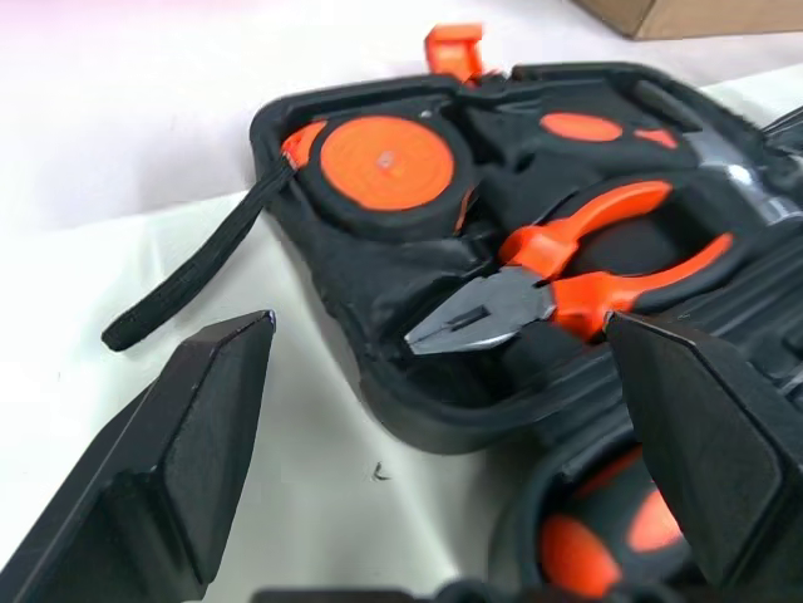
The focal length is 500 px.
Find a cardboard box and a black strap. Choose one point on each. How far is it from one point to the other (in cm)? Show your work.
Cardboard box: at (643, 19), depth ~ 35.6 cm
Black strap: at (191, 277), depth ~ 14.1 cm
Offset across the image ~ 30.8 cm
Depth offset = 35.6 - 14.1 = 21.5 cm
Straight-line distance = sqrt(offset across the image**2 + depth offset**2) = sqrt(30.8**2 + 21.5**2) = 37.6 cm
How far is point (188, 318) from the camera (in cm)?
14.7
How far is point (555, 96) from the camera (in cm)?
22.7
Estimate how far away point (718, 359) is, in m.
0.072
